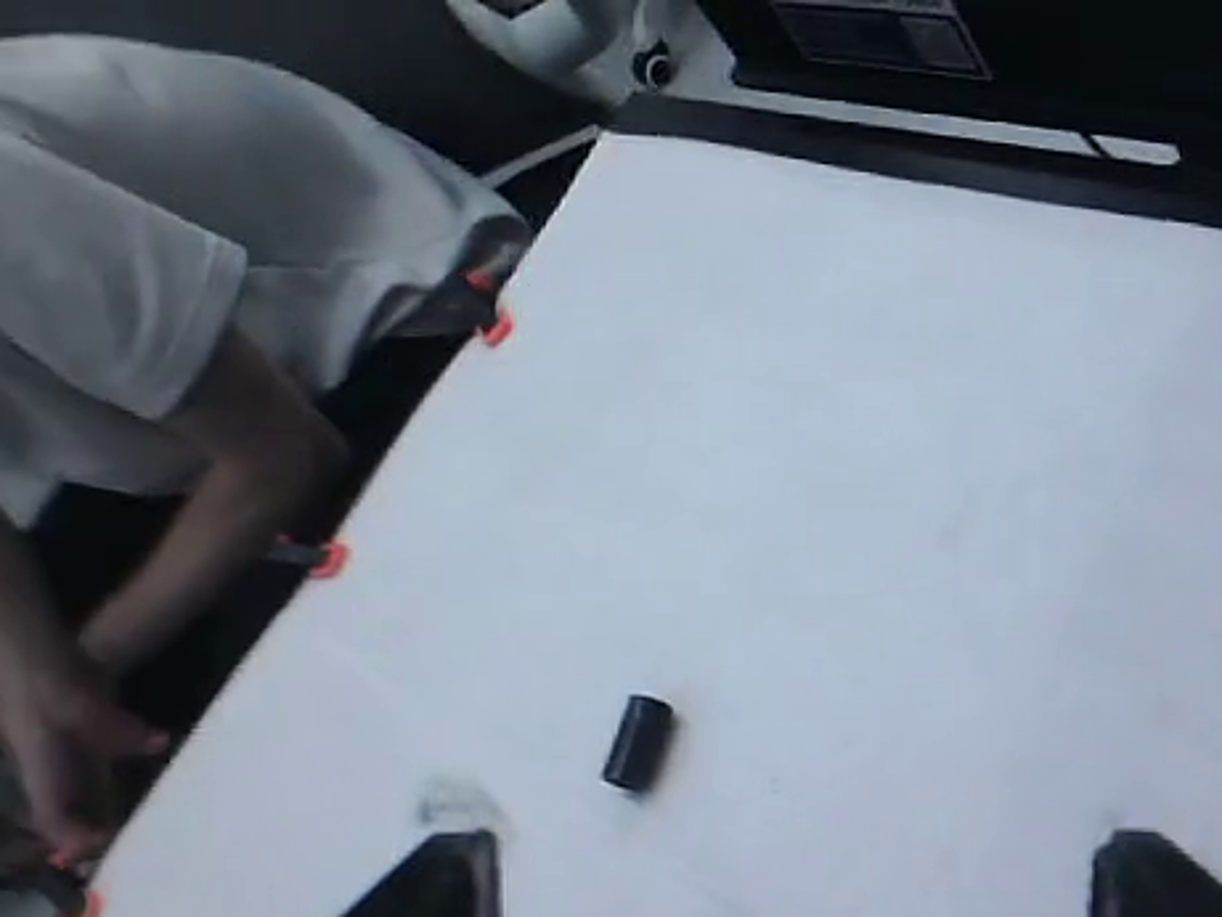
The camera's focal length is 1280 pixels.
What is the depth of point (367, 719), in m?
0.599
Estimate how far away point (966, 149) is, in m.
0.566
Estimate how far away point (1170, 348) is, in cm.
46.4
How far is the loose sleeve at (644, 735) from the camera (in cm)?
49.3
